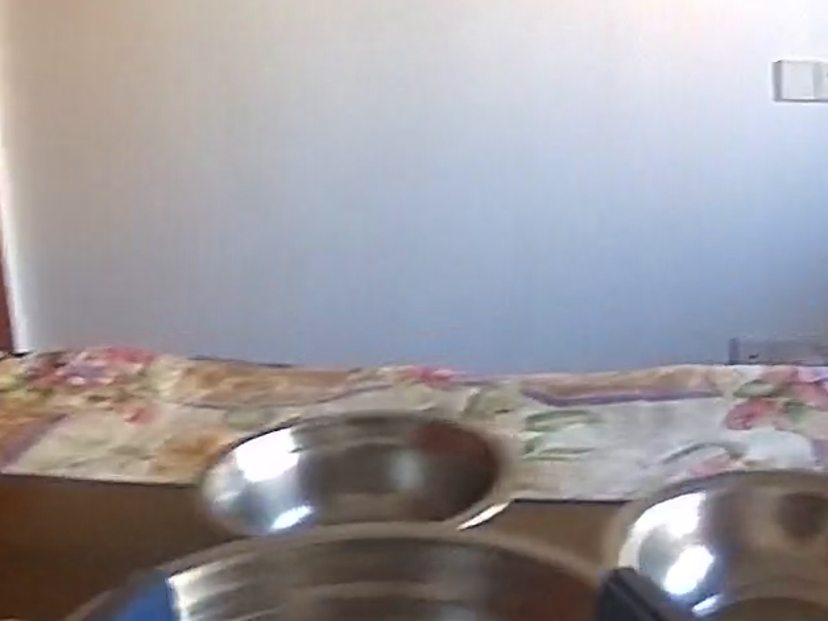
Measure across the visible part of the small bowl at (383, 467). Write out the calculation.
Real span ≈ 12.3 cm
Edges: (200, 478), (509, 466)
Span in the image = sqrt((509 - 200)^2 + (478 - 466)^2) = 309 px
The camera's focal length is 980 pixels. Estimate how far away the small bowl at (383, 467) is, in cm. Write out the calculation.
Depth = focal length * real span / span in the image = 980 * 12.3 / 309 = 39.0 cm
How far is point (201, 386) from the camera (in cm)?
145.3
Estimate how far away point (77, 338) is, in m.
2.412
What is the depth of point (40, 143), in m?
2.290
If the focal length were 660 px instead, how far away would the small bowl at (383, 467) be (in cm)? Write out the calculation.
Depth = focal length * real span / span in the image = 660 * 12.3 / 309 = 26.3 cm
